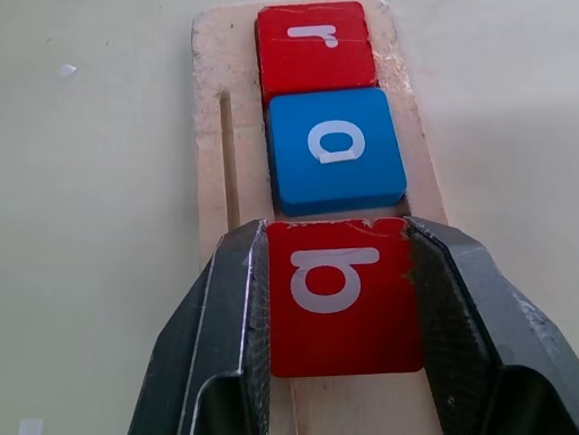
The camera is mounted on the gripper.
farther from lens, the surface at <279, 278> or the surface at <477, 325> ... The surface at <279, 278>.
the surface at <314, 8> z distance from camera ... 12cm.
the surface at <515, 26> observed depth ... 15cm.
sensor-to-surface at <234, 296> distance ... 7cm.
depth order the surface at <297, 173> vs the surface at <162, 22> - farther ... The surface at <162, 22>.
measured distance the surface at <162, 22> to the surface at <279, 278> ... 10cm.
